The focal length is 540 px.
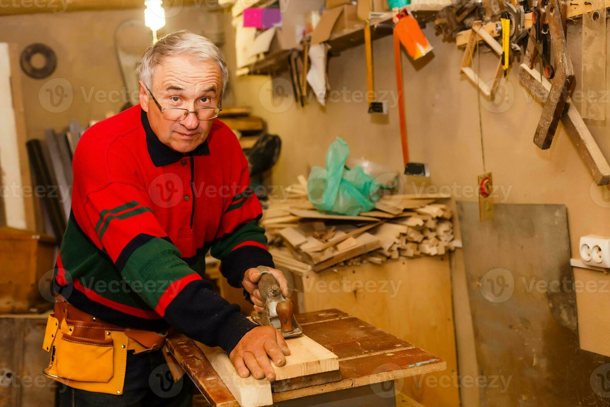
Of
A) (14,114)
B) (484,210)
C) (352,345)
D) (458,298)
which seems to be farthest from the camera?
(14,114)

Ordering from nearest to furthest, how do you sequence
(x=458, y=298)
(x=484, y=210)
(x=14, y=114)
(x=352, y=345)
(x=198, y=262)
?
(x=352, y=345) → (x=198, y=262) → (x=484, y=210) → (x=458, y=298) → (x=14, y=114)

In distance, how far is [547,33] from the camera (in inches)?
88.0

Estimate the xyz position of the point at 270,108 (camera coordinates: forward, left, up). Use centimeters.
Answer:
(541, 34, 94)

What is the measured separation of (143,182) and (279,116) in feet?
11.6

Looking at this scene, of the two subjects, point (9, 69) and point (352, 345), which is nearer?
point (352, 345)

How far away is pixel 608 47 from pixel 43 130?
5.07 meters

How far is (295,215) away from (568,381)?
1.70m

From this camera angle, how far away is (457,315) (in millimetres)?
3162

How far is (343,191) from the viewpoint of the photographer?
3125mm

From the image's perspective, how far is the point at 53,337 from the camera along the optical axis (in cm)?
201

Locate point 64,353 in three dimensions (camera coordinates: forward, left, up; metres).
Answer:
(1.93, 0.85, -0.53)

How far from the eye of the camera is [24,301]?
13.1 feet

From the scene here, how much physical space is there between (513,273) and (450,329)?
651mm

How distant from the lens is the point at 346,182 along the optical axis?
3139mm

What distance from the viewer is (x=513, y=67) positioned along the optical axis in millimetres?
2551

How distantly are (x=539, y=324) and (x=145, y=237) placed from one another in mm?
1884

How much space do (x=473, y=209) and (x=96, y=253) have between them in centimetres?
188

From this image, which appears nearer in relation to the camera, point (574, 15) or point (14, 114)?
point (574, 15)

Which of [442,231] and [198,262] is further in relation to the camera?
[442,231]

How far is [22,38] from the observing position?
17.9ft

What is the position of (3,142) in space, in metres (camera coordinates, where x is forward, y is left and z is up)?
(4.96, 2.75, 0.56)

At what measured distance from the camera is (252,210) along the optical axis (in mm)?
2182
